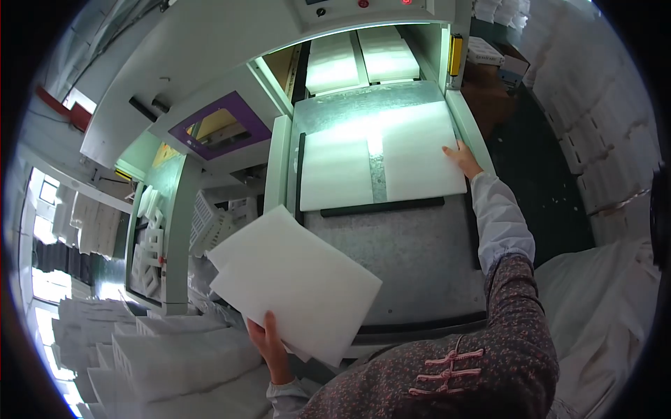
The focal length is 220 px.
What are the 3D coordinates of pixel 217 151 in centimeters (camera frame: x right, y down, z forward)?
(-69.1, -36.7, 103.5)

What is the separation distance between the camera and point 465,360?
0.565 feet

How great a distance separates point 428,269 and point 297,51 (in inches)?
53.36

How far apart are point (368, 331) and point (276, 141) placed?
750 millimetres

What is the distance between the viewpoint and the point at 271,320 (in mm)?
348

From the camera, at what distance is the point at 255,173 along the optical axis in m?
1.41

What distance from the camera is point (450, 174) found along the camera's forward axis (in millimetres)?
518

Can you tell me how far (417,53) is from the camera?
953 millimetres

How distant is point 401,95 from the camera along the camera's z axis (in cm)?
74.7

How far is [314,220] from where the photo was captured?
68.3cm

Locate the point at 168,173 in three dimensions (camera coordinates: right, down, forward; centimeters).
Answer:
(-110.7, -28.2, 104.1)

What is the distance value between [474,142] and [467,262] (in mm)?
402

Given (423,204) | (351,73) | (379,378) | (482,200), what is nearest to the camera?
(379,378)

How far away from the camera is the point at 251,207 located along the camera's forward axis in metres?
1.72

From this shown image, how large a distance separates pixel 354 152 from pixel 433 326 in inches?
24.00

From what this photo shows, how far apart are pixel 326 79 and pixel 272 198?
62.5 cm

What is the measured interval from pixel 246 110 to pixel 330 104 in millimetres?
357

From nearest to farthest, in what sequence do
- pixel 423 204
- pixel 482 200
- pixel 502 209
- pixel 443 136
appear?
1. pixel 502 209
2. pixel 482 200
3. pixel 443 136
4. pixel 423 204

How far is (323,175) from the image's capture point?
700mm

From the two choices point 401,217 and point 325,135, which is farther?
point 325,135

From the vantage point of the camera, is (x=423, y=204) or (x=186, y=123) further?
(x=186, y=123)

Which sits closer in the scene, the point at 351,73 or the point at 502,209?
the point at 502,209

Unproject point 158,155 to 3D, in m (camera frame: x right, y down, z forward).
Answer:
(-1.458, -0.493, 1.216)
